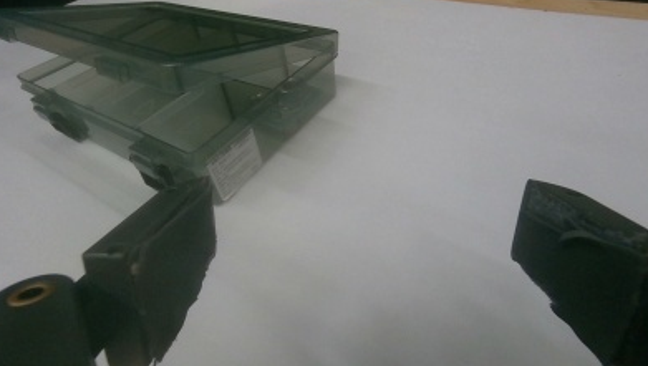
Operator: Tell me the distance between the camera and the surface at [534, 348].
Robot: Around 135 millimetres.
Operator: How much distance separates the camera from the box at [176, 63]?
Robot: Around 145 millimetres.
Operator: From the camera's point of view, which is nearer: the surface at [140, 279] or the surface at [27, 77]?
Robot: The surface at [140, 279].
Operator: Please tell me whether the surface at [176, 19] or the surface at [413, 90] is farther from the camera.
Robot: The surface at [176, 19].
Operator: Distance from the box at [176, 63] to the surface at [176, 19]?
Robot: Around 208 millimetres.
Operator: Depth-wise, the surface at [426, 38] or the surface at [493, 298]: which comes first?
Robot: The surface at [493, 298].
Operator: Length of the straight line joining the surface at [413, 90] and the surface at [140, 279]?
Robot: Around 239 millimetres.
